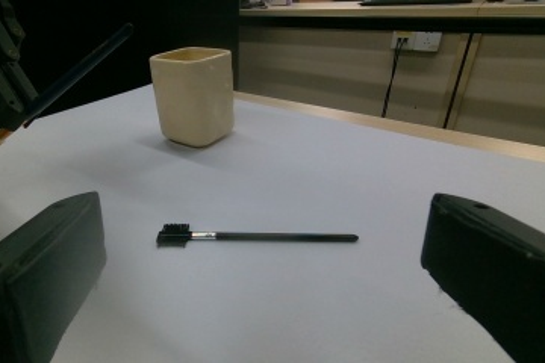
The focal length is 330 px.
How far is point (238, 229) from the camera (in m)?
0.283
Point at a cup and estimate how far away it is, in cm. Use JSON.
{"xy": [191, 71], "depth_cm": 37.1}
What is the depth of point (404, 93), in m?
1.379
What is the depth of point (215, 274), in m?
0.241
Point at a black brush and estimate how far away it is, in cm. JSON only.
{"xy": [173, 236], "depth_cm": 27.4}
